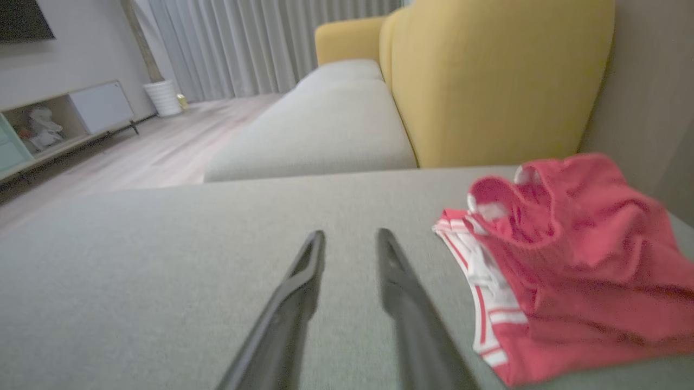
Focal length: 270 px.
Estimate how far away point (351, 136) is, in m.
0.695
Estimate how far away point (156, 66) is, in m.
2.913
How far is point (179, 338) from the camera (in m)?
0.234
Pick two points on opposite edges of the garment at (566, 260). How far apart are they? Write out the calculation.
Real span: about 16.3 cm
Endpoints: (547, 160), (587, 368)
Apparent span = sqrt((587 - 547)^2 + (368 - 160)^2) = 212 px
